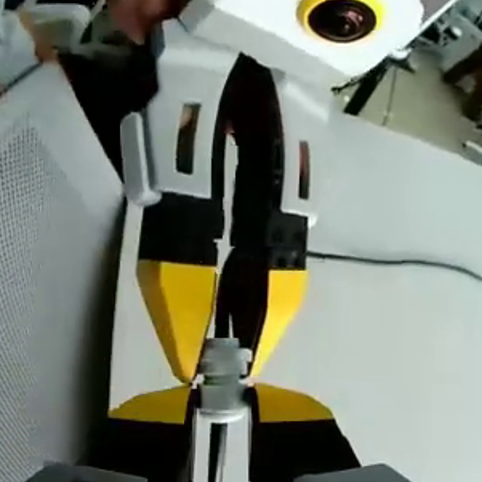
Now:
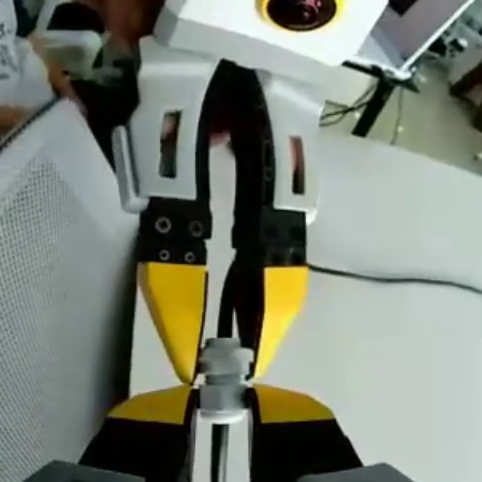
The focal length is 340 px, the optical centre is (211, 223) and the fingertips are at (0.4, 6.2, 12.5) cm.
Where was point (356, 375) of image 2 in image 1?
[346, 361]
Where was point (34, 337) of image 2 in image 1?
[10, 313]
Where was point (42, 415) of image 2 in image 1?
[20, 400]
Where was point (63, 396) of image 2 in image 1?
[41, 377]
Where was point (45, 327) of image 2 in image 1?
[22, 303]
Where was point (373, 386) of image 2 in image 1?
[363, 372]
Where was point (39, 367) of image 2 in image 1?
[15, 346]
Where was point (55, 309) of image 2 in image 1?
[33, 285]
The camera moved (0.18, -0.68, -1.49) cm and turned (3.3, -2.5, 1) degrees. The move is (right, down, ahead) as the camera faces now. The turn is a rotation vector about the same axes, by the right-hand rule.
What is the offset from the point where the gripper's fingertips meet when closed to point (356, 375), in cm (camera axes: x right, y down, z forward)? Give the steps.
In image 1: (346, 361)
Lens distortion: too large to triangulate
Depth ≈ 30.2 cm
Right of the camera ≈ 14.9 cm
Down from the camera ≈ 15.7 cm
From the fingertips = (right, down, depth) − fingertips = (14.9, 15.7, 30.2) − (0.4, 6.2, 12.5) = (14.5, 9.5, 17.7) cm
Would closing now pinch that exact spot? no
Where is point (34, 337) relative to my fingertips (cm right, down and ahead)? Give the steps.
In image 1: (10, 313)
Lens distortion: too large to triangulate
Depth ≈ 21.8 cm
Right of the camera ≈ -13.2 cm
Down from the camera ≈ 8.5 cm
From the fingertips = (right, down, depth) − fingertips = (-13.2, 8.5, 21.8) − (0.4, 6.2, 12.5) = (-13.6, 2.3, 9.3) cm
Would closing now pinch that exact spot? no
